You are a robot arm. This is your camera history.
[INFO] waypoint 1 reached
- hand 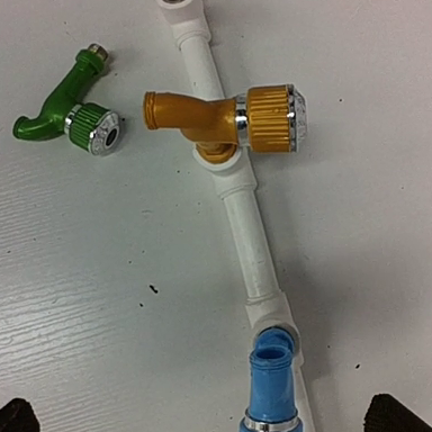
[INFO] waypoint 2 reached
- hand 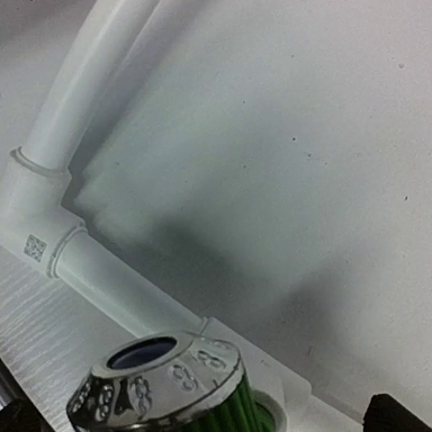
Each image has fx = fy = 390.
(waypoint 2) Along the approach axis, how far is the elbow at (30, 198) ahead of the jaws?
About 9.2 centimetres

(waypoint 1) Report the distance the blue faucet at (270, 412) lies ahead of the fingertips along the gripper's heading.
About 6.4 centimetres

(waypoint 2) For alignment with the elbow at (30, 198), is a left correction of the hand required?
Yep

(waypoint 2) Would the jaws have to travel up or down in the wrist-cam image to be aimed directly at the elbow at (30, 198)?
Up

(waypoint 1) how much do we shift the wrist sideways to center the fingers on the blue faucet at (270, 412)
3.4 centimetres right

